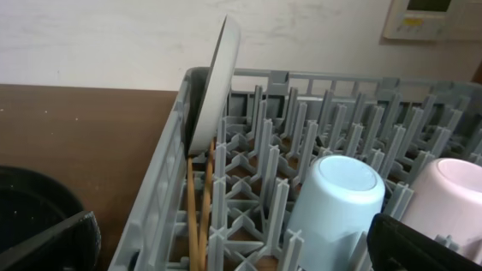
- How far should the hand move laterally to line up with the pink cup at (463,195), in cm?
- Right by 18.1cm.
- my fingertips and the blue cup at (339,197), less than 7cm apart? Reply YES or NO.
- NO.
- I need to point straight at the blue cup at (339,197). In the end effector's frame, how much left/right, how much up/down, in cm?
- Right by 8.0cm, down by 6.2cm.
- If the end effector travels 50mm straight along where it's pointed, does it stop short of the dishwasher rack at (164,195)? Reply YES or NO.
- YES.
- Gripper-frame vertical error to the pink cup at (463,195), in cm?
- Down by 6.7cm.
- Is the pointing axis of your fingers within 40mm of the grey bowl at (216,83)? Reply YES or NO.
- YES.
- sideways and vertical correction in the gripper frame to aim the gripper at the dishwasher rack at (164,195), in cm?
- Left by 6.0cm, down by 9.2cm.
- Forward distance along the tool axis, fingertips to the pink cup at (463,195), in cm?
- Approx. 10.0cm.
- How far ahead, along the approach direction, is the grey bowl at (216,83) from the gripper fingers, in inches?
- Approx. 8.0in.
